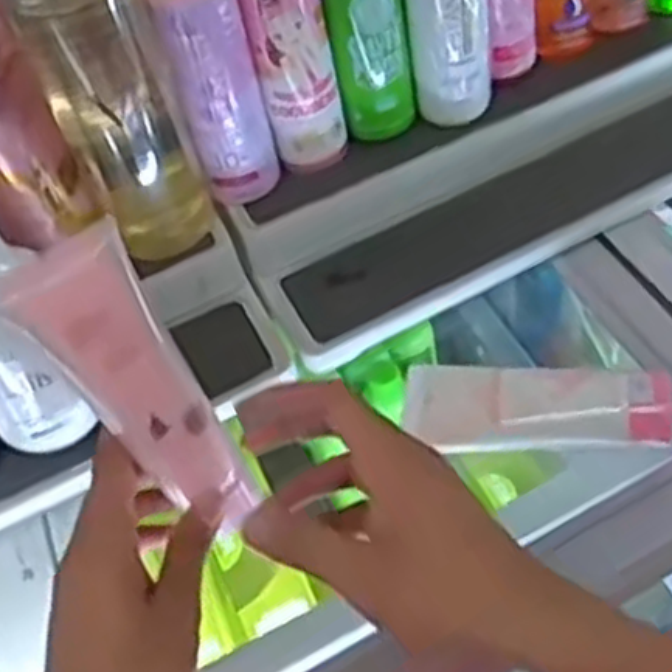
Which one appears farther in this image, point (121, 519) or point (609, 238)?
point (609, 238)

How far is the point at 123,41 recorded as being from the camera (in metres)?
0.50

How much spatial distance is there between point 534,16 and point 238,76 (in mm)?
202

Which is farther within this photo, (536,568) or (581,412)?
(581,412)

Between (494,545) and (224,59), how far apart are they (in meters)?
0.30

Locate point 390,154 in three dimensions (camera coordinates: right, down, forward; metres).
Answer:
(0.036, -0.120, 0.643)

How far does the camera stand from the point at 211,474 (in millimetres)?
494

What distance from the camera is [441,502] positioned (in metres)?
0.42

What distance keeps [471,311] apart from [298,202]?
0.26 meters

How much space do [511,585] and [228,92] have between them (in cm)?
30.9

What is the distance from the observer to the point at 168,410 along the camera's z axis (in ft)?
1.53

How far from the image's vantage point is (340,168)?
63.7 cm

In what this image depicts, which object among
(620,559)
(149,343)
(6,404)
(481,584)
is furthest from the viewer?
(620,559)

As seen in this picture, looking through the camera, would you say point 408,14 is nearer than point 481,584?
No

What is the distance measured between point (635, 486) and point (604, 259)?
0.14 m

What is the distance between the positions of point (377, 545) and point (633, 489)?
20.1 cm

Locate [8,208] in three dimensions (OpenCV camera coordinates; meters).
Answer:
(-0.168, -0.067, 0.523)

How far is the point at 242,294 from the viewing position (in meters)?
0.60

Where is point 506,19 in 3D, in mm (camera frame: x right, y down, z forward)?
(110, -204, 614)

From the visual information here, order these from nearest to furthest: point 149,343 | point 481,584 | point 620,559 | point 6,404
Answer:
point 481,584 → point 149,343 → point 6,404 → point 620,559

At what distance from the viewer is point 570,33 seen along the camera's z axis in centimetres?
62.9

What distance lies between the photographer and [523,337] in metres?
0.81

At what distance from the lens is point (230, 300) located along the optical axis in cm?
60.2
